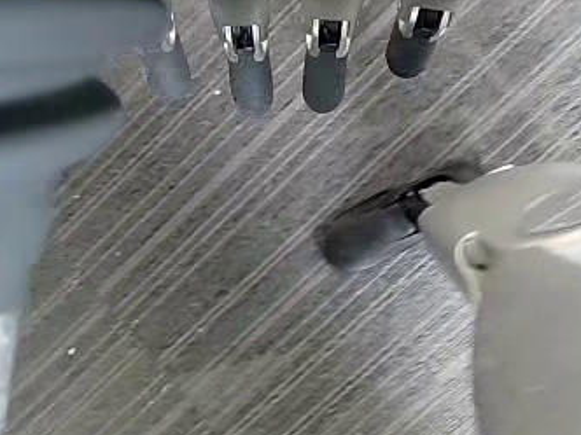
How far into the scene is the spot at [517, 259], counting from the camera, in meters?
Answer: 0.255 meters
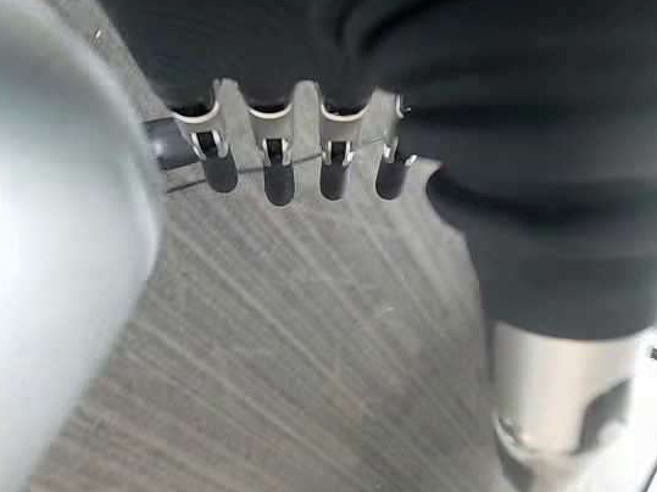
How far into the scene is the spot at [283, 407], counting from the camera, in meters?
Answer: 0.818 meters
